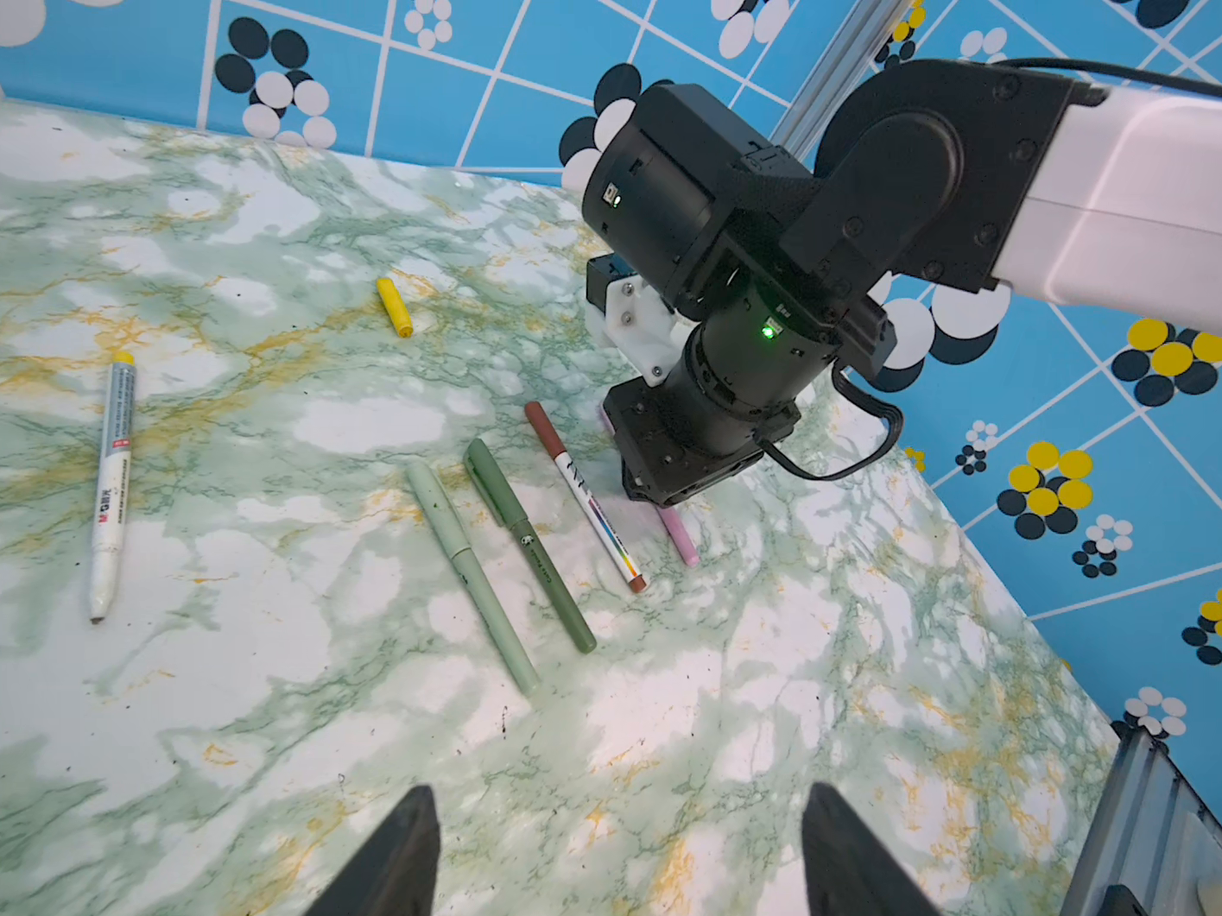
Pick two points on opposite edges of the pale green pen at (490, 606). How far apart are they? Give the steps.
True size ≈ 13.6 cm
Opposite edges: (412, 460), (534, 688)
Apparent size = √((534 - 412)² + (688 - 460)²) = 259 px
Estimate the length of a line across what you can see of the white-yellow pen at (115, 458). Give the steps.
True size ≈ 12.3 cm
Opposite edges: (99, 622), (125, 358)
Apparent size = √((125 - 99)² + (622 - 358)²) = 265 px
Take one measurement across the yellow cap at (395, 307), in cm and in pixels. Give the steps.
True size ≈ 4.4 cm
Opposite edges: (382, 278), (408, 336)
Apparent size = √((408 - 382)² + (336 - 278)²) = 64 px
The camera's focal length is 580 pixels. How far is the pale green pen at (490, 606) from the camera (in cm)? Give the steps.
Distance from the camera = focal length × true size / apparent size = 580 × 13.6 / 259 = 30.5 cm
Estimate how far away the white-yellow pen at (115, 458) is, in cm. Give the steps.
Distance from the camera = focal length × true size / apparent size = 580 × 12.3 / 265 = 26.9 cm
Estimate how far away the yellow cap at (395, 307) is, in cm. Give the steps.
Distance from the camera = focal length × true size / apparent size = 580 × 4.4 / 64 = 39.9 cm
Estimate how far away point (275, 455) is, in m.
0.303
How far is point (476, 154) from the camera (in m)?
0.558
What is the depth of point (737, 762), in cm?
33.9
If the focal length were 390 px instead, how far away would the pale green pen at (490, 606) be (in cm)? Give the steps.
Distance from the camera = focal length × true size / apparent size = 390 × 13.6 / 259 = 20.5 cm
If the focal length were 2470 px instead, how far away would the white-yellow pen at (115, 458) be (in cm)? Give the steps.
Distance from the camera = focal length × true size / apparent size = 2470 × 12.3 / 265 = 114.6 cm
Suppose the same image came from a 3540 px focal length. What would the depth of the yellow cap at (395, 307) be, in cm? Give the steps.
Distance from the camera = focal length × true size / apparent size = 3540 × 4.4 / 64 = 243.4 cm
